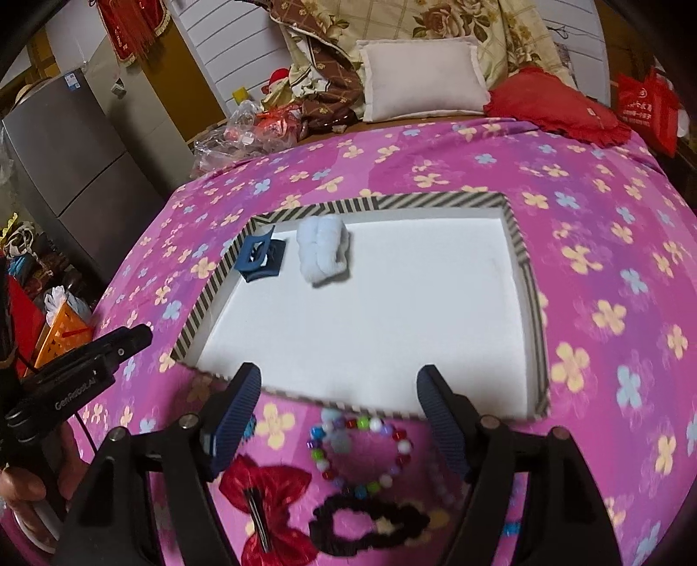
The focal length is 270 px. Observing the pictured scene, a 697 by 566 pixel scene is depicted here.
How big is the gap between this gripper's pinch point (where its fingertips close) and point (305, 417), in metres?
0.095

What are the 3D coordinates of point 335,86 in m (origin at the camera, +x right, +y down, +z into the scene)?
(-0.002, -0.698, 0.676)

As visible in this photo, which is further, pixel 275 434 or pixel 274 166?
pixel 274 166

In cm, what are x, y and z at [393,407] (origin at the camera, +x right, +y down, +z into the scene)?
(4.2, 8.0, 18.1)

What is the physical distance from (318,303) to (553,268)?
244 millimetres

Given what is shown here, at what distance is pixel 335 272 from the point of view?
0.259 metres

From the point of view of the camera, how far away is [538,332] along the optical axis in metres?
0.145

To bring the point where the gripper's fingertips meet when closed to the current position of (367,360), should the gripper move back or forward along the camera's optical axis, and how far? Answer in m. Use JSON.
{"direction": "forward", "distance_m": 0.083}

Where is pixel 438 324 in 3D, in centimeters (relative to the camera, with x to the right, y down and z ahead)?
(8.5, 2.2, 20.9)

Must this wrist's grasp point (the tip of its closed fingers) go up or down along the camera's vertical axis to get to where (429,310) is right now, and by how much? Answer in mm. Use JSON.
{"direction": "up", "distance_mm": 26}

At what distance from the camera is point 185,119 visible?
1.003 m

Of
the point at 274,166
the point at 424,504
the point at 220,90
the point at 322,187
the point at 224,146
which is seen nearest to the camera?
the point at 424,504

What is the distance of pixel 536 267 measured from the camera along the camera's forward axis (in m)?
0.204

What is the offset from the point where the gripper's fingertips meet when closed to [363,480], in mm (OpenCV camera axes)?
(18, 91, 25)

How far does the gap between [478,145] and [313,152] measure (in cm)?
37.0

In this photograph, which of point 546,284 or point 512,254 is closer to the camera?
point 546,284

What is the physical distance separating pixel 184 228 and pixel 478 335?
0.633 m

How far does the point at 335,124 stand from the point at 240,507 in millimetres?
924

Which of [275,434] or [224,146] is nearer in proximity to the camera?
[275,434]

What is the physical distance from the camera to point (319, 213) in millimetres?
326

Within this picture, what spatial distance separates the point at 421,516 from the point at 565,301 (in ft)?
0.688

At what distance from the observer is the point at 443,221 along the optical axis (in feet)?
0.907

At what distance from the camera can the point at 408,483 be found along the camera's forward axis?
14.2cm

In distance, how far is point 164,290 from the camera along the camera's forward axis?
0.403 metres

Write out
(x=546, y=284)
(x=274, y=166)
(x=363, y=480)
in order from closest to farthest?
(x=363, y=480) → (x=546, y=284) → (x=274, y=166)

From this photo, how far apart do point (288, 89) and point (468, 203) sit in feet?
2.934

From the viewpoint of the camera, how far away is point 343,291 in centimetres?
26.4
